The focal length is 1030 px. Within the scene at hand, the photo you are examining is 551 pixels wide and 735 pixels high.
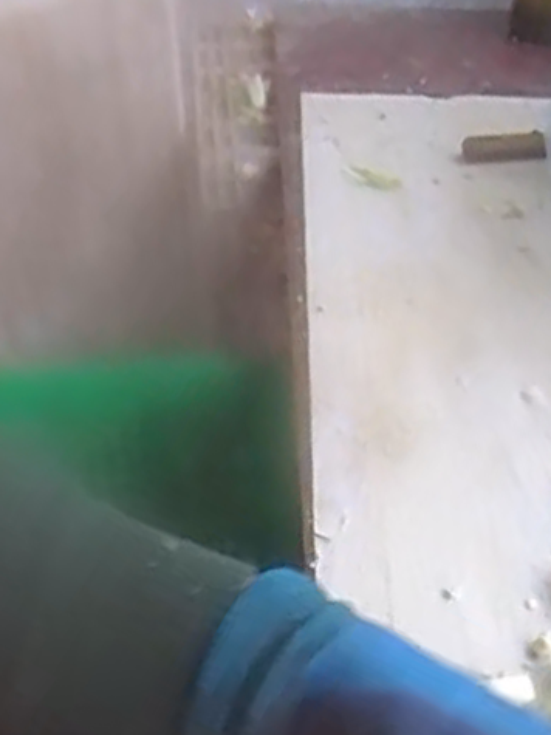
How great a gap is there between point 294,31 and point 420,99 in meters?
0.317

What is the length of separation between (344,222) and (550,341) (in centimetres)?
26.7

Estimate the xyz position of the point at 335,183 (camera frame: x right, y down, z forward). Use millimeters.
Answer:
(64, -186, 1089)

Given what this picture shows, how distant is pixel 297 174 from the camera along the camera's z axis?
1136 millimetres

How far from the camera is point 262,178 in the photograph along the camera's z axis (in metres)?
1.180

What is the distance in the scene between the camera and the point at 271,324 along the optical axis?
45.64 inches

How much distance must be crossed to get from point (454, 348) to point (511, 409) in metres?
0.090

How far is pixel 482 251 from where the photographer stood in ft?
3.222

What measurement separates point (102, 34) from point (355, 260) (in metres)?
0.418

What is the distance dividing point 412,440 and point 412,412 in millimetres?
32

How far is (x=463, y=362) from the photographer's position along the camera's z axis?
2.684 ft

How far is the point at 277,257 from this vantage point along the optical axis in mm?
1159

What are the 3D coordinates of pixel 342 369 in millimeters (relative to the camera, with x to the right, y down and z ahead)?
(54, 2, 812)

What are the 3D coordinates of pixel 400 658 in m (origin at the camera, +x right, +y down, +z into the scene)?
(0.041, 0.097, 0.334)

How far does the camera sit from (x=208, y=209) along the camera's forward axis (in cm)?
119.5

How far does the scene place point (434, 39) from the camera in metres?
1.437

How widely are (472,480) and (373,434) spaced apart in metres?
0.083

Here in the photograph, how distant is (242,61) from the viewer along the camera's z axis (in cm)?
144.2
